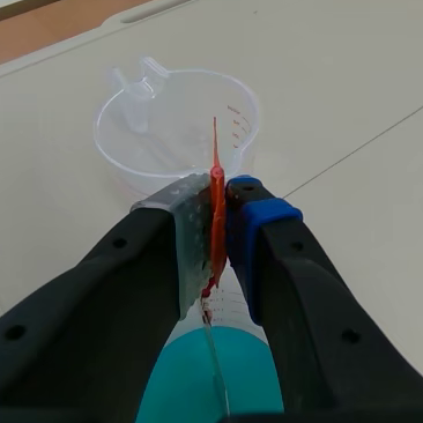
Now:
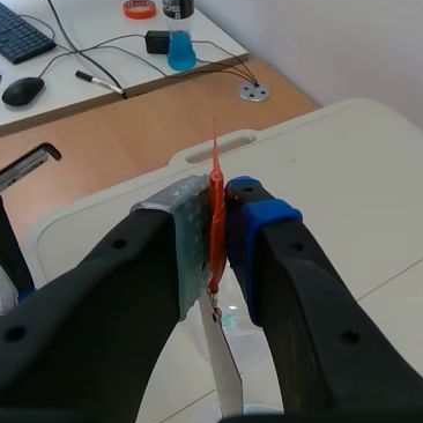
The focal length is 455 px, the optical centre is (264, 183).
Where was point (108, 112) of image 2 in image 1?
[43, 14]
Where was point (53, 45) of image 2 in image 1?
out of view
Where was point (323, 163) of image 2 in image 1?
[291, 13]
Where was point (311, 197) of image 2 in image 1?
[278, 49]
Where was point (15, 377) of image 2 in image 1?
on the gripper
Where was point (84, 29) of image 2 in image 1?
out of view
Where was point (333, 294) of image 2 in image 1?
on the gripper
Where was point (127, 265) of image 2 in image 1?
on the gripper
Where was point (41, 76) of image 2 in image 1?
out of view
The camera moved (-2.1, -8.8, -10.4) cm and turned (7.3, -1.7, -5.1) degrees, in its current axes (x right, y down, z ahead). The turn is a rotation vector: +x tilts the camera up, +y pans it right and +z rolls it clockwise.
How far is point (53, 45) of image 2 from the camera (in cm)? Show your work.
Match in image 1: out of view, so can't triangulate
Depth by eye ≈ 115.7 cm
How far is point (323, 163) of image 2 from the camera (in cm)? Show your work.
Match in image 1: (291, 13)
Lens distortion: small
With the camera's turn undone = (291, 13) rotated by (-7.3, 1.7, 5.1) degrees = (315, 79)
Disparity in y = 79 − 163 = -84 px
Pixels from centre = 79 − 183 = -104 px
Depth = (focal length × move down − pixels from centre × move ahead) ÷ disparity = (455 × (-8.8) − (-104) × (-10.4)) ÷ (-84) = (-4004 − 1081.6) ÷ (-84) = -5085.6 ÷ (-84) = 60.5 cm
